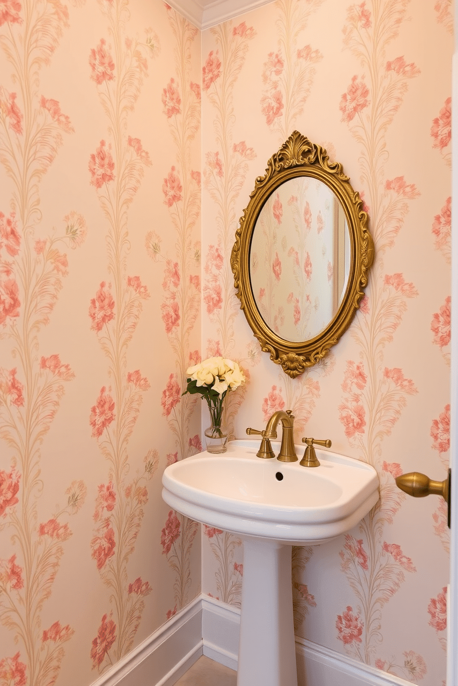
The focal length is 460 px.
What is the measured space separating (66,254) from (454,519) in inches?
44.7

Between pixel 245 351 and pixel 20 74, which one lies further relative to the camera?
pixel 245 351

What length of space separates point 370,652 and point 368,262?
4.08ft

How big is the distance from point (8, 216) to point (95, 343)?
0.42 metres

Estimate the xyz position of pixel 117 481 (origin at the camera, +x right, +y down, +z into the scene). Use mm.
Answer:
(-354, 442, 1472)

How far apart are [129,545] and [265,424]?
62 centimetres

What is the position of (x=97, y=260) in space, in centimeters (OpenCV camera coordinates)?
(-39, -25, 138)

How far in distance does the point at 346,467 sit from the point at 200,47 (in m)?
1.66

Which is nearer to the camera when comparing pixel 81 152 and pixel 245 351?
pixel 81 152

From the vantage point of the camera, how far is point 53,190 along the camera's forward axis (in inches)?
48.8

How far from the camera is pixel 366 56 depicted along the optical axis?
143 cm

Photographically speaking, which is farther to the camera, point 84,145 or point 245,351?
point 245,351

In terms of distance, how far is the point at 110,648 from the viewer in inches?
56.7

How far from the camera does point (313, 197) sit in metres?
1.55

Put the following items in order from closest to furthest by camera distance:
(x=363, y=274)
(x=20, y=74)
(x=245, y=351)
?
(x=20, y=74) → (x=363, y=274) → (x=245, y=351)

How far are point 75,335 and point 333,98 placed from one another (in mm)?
1110

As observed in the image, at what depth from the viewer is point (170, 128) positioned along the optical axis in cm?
167

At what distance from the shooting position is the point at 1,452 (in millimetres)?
1119

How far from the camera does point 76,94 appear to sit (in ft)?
4.26

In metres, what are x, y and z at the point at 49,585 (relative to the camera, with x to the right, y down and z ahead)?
(-0.48, 0.65, 1.25)

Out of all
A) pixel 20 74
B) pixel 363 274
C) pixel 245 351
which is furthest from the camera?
pixel 245 351

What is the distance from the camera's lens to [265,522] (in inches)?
46.0

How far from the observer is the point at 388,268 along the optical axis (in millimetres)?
1419
